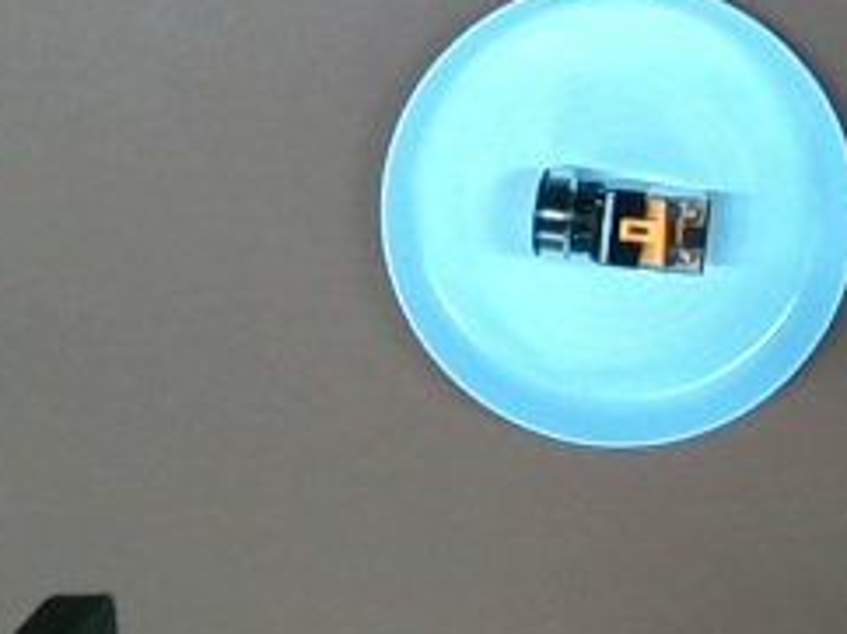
the blue plate_width (m): 0.187
depth at the blue plate (m): 0.554
the orange switch depth value (m): 0.511
